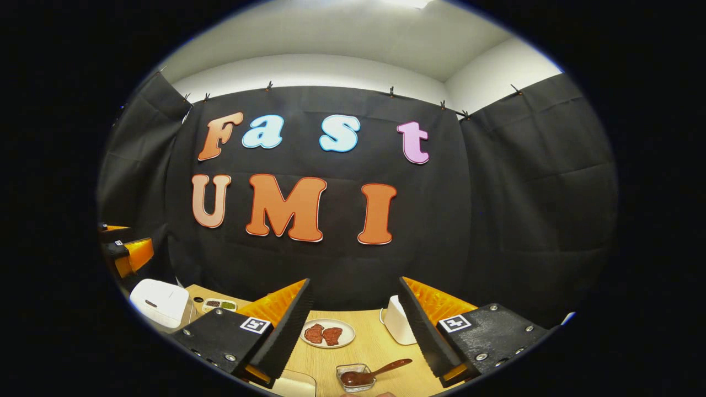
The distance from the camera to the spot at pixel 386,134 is 92.7 centimetres.
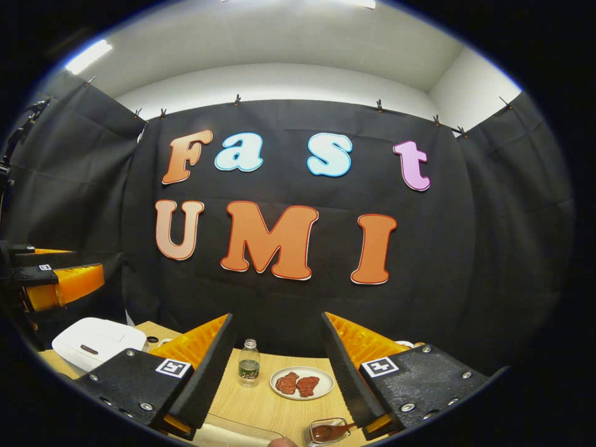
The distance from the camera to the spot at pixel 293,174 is 83.8 centimetres.
